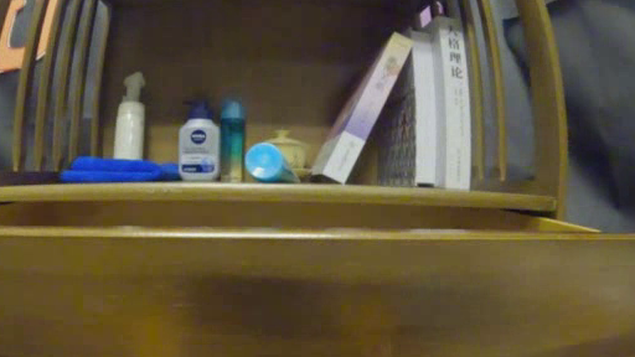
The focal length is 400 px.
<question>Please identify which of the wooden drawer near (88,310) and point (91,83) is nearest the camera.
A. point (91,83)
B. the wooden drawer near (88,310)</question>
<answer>B</answer>
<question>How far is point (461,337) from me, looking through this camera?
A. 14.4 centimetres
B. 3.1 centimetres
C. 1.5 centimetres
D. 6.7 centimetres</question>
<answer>A</answer>
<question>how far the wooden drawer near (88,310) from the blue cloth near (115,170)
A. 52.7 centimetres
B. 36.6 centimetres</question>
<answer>B</answer>
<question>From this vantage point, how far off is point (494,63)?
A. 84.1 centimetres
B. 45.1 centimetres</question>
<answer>B</answer>
